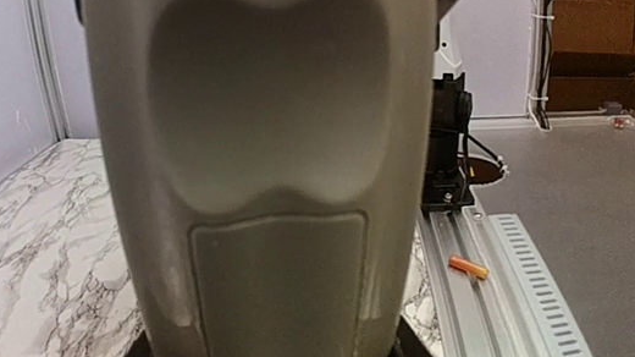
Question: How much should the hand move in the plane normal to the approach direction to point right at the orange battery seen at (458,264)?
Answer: Move the gripper 182 mm to the right and 191 mm down.

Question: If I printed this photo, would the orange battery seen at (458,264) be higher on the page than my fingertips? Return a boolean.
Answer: True.

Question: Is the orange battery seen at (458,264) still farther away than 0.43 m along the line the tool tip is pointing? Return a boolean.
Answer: False

